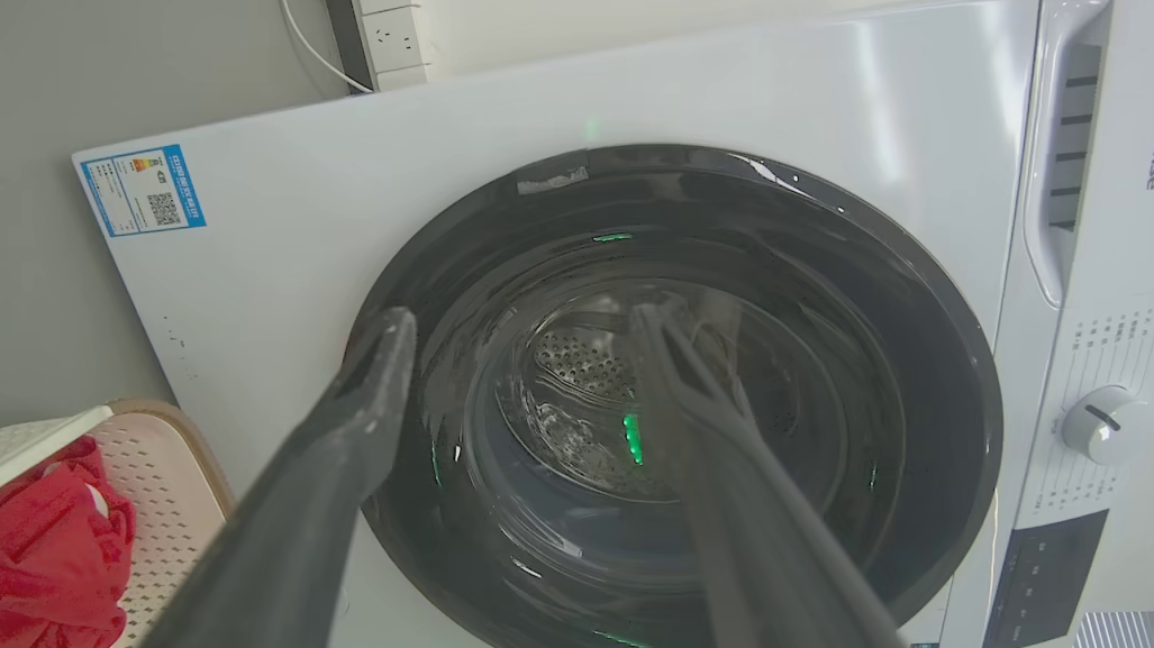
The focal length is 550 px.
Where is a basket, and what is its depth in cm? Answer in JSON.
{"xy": [155, 464], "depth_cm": 42.8}
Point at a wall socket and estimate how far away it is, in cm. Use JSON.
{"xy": [390, 21], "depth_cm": 103.5}
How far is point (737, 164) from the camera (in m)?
0.342
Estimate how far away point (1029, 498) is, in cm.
43.9
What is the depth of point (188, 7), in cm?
66.3
